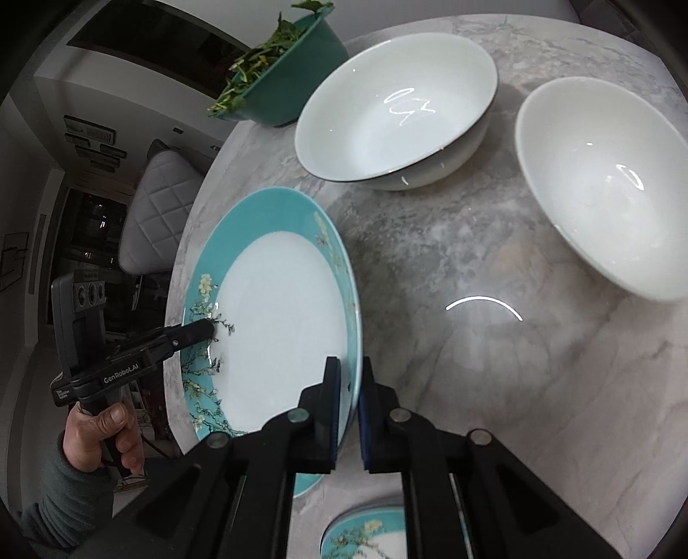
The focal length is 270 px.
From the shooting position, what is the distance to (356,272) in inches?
7.37

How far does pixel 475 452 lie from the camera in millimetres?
60

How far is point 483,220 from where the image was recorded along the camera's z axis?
137 mm

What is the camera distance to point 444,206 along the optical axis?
15.3cm

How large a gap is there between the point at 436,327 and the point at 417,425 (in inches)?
3.26

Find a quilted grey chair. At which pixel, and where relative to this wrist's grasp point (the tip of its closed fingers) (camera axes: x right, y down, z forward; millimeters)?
[150,214], offset (-631, -302, 528)

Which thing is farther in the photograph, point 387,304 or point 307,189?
point 307,189

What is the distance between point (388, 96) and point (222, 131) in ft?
5.85

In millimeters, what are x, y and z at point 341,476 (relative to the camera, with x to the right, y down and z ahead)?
(-2, 138, 168)

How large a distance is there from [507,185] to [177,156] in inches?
36.26

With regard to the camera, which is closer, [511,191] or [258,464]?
[258,464]

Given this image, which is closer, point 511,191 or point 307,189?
point 511,191

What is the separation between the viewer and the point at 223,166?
1.286 ft

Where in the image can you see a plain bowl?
[602,184]

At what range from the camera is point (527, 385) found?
10.9cm

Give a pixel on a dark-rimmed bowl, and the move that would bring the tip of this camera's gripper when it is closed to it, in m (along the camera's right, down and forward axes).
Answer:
(396, 99), offset (0.045, -0.211, 0.053)

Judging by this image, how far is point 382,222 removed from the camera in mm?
180

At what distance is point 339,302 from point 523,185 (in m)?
0.14

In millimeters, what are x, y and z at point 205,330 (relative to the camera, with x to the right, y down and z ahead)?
(-133, 33, 227)

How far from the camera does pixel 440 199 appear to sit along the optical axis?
0.15 meters
